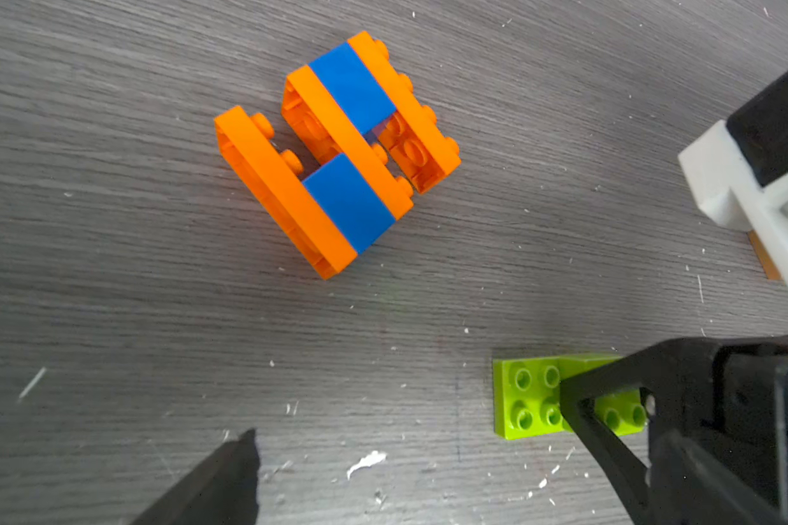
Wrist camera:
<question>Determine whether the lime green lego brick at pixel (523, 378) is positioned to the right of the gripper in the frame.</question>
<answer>Yes.</answer>
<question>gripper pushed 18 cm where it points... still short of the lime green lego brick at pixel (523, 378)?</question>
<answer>No.</answer>
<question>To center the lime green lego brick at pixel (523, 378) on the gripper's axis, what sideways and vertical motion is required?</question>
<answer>3.6 cm to the right, 5.8 cm down.</answer>
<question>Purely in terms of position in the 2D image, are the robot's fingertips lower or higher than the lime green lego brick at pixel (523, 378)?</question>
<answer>Lower.</answer>
